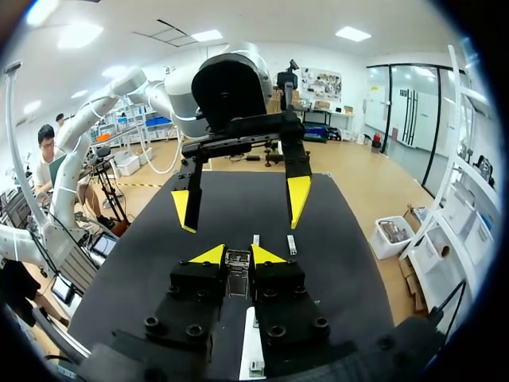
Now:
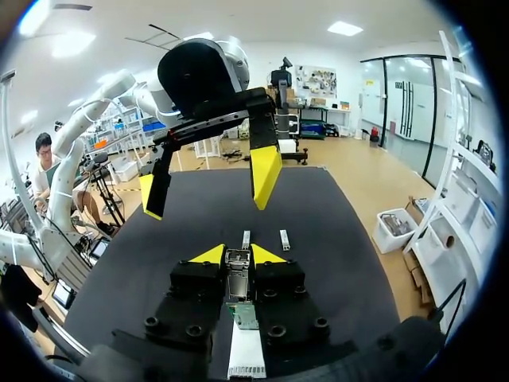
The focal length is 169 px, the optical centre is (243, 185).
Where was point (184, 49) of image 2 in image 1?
[220, 67]
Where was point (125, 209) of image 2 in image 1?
[126, 204]
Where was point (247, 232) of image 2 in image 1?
[257, 236]
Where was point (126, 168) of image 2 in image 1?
[127, 162]
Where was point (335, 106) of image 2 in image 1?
[338, 110]
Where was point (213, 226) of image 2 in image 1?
[223, 229]
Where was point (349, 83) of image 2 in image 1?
[354, 87]
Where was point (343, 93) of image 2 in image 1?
[348, 97]
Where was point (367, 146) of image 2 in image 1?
[368, 152]
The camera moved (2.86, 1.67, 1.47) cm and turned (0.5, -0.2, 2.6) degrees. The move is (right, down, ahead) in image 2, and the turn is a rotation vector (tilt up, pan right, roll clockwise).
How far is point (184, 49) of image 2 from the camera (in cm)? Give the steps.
Same point in image 1: (220, 67)
Lens distortion: too large to triangulate
Depth ≈ 10.3 cm
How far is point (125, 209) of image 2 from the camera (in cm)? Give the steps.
Same point in image 1: (126, 204)
Lens distortion: too large to triangulate
Depth ≈ 173.6 cm
